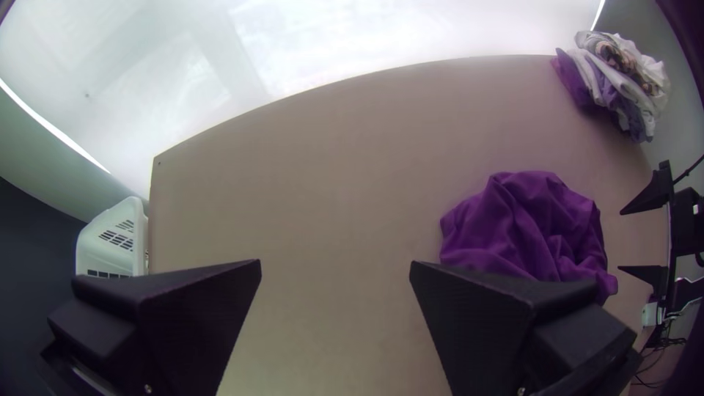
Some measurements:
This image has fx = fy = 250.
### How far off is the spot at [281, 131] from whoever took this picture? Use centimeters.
40.1 centimeters

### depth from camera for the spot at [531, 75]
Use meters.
0.374 meters

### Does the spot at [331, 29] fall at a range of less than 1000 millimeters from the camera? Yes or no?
yes

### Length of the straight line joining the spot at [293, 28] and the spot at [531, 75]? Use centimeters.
55.1 centimeters

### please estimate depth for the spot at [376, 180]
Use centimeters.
34.5 centimeters

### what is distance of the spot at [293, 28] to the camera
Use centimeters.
48.1 centimeters

